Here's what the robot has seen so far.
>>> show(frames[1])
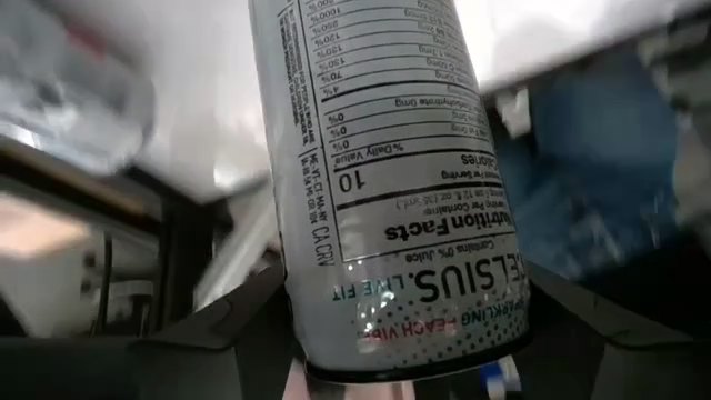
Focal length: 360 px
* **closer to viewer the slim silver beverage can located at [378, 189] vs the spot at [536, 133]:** the slim silver beverage can located at [378, 189]
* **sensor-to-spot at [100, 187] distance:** 250 mm
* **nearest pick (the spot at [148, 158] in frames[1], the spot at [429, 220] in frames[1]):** the spot at [429, 220] in frames[1]
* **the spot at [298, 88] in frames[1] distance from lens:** 80 mm
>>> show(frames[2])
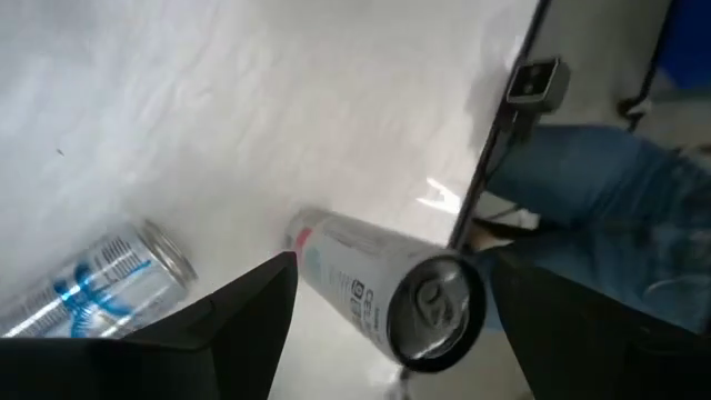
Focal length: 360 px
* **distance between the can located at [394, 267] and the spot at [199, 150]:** 168 mm
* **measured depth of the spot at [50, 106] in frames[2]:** 206 mm
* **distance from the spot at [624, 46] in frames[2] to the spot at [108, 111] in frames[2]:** 2354 mm
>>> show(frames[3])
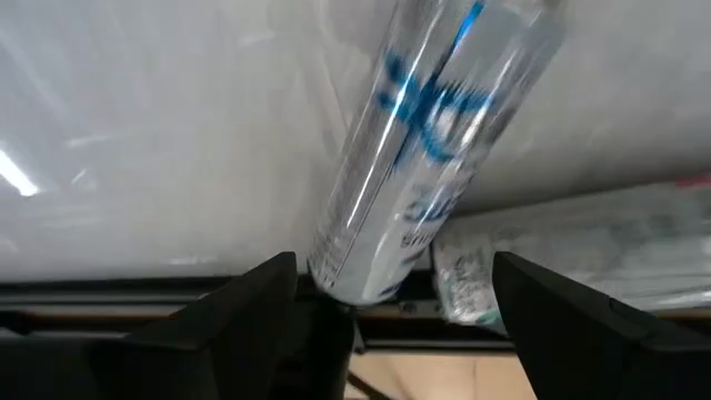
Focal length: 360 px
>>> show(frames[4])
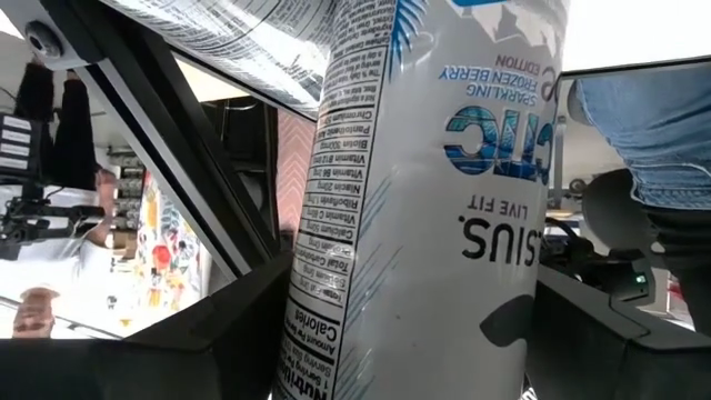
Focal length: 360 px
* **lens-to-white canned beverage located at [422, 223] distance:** 70 mm
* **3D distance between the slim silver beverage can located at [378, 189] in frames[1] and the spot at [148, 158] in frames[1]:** 237 mm
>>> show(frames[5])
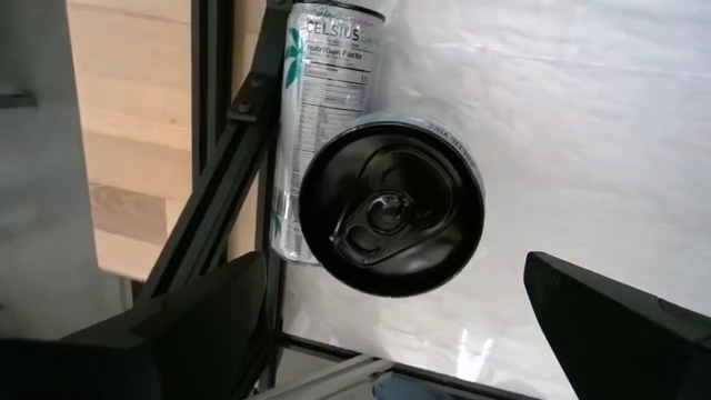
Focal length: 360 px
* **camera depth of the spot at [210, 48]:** 240 mm
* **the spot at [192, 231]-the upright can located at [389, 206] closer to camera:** the upright can located at [389, 206]
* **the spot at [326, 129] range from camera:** 203 mm
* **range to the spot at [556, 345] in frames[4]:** 75 mm
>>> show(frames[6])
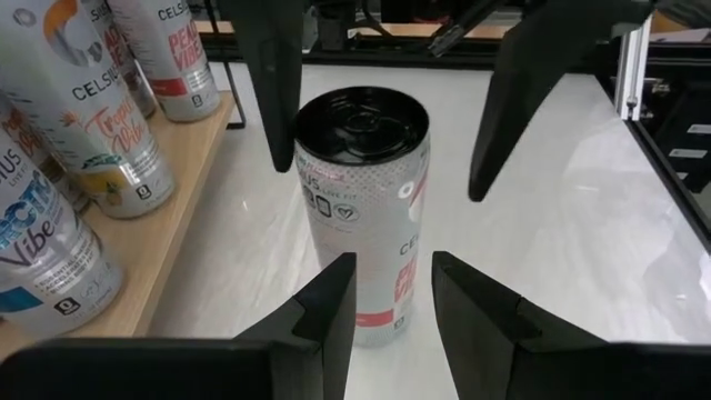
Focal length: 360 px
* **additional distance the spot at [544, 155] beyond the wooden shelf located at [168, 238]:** 119 mm
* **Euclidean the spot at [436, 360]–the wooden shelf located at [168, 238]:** 197 mm
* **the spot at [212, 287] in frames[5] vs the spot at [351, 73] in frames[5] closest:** the spot at [212, 287] in frames[5]
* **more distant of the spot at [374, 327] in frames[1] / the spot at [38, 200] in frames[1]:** the spot at [38, 200] in frames[1]
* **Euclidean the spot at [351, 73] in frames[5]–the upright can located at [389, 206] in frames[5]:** 117 mm
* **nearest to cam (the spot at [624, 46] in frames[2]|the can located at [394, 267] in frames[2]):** the can located at [394, 267] in frames[2]
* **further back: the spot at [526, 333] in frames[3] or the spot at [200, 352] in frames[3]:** the spot at [526, 333] in frames[3]
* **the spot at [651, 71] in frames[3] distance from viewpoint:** 150 mm
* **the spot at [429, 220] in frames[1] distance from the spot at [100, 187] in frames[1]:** 266 mm
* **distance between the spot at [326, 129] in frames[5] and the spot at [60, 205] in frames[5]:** 1637 mm
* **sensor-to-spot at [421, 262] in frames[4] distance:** 69 mm
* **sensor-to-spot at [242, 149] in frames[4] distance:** 2350 mm
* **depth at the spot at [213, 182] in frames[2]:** 252 mm
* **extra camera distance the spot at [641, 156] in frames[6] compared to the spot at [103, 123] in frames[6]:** 148 mm
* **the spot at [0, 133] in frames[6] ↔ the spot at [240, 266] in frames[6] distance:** 166 mm
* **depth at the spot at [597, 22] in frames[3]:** 143 mm
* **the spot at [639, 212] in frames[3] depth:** 162 mm
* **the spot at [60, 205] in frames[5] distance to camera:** 1379 mm
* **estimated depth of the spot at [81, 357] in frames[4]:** 35 mm
